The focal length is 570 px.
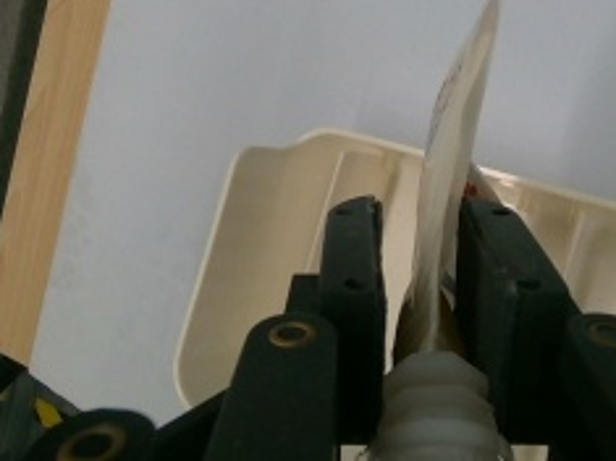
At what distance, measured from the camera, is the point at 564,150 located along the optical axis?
0.28 metres

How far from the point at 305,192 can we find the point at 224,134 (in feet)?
0.32

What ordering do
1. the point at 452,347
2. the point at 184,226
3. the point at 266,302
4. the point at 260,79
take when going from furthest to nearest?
the point at 184,226
the point at 260,79
the point at 266,302
the point at 452,347

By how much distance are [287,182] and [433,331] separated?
0.647 ft

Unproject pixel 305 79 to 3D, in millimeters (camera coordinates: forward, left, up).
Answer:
(340, 1, 90)

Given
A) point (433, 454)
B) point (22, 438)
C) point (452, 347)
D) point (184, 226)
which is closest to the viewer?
point (433, 454)

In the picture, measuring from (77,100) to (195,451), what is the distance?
0.43 meters

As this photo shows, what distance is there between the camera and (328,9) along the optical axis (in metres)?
0.33

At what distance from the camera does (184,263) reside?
38.2 centimetres

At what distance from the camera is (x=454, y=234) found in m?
0.10

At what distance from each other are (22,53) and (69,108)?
1027 mm

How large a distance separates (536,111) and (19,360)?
42.7 cm

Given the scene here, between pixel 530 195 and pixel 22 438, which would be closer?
pixel 530 195

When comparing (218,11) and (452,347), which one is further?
(218,11)

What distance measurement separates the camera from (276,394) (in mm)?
64

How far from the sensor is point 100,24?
0.43m

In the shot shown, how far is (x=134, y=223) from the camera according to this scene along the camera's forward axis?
15.78 inches

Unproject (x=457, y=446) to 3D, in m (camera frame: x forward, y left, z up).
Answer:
(0.072, -0.019, -0.028)

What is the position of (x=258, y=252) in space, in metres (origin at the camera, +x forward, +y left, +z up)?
(0.284, 0.024, -0.011)

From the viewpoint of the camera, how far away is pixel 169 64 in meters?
0.39

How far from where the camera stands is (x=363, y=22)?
322 mm

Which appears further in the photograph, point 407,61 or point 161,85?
point 161,85

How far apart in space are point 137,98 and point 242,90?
0.276ft
